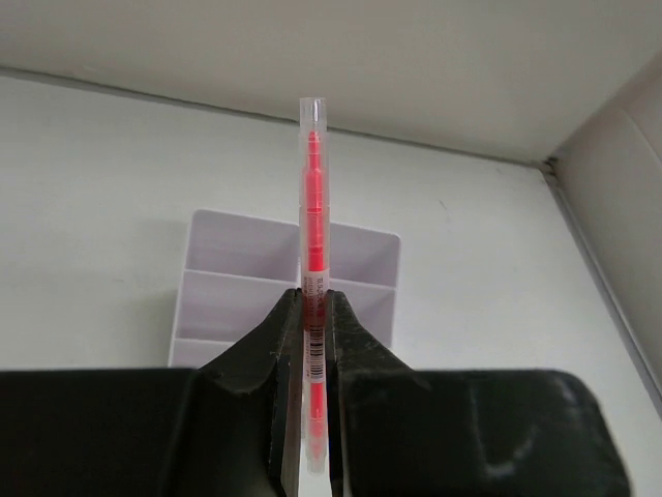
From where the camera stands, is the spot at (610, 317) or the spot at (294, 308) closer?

The spot at (294, 308) is nearer the lens.

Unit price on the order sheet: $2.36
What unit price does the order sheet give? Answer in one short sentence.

The order sheet gives a unit price of $2.36.

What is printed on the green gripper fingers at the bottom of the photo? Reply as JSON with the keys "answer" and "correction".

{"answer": null, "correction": "The gripper fingers are black, not green, and no printing can be seen on them."}

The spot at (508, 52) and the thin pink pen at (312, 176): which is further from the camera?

The more distant is the spot at (508, 52).

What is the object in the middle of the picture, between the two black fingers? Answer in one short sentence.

It is a slim pinkish-red pen with clear ends.

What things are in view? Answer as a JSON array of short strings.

["pinkish-red pen with a barcode label", "black gripper fingers", "pale tray with compartments", "white surface", "pale side walls"]

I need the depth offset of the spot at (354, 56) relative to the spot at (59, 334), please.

0.18 m behind.

